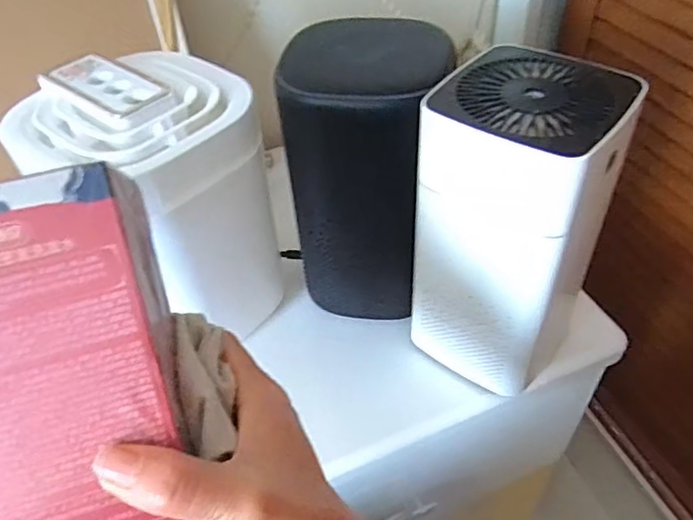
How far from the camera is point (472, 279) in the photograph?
1.192 ft

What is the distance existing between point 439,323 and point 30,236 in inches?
11.14

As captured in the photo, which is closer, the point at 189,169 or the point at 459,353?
the point at 189,169

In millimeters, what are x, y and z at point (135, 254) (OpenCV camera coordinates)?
(-84, -2, 226)

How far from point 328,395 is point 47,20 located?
44.2cm

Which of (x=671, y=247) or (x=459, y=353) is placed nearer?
(x=459, y=353)

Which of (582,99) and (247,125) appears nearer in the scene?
(582,99)

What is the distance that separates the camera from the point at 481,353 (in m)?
0.402

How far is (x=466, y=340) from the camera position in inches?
15.89

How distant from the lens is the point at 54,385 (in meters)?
0.210

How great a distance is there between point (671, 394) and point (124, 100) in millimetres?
653

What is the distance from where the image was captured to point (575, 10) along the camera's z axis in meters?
0.655

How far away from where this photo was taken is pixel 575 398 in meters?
0.510

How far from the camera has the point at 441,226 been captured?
35.8 cm

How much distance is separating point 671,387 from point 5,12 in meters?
0.795

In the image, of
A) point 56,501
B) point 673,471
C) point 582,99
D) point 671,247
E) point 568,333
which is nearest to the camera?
point 56,501

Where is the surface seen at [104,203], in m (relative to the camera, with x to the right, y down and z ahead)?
(-0.090, -0.021, 0.212)

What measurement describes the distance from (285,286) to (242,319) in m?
0.057

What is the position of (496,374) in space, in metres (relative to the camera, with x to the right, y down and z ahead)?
(0.108, 0.082, 0.406)

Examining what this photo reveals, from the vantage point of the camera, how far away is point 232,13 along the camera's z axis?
56.8 cm

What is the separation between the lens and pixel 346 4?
621 millimetres

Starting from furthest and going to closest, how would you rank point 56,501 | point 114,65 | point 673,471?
point 673,471 > point 114,65 > point 56,501

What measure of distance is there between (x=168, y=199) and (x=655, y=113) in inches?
20.35
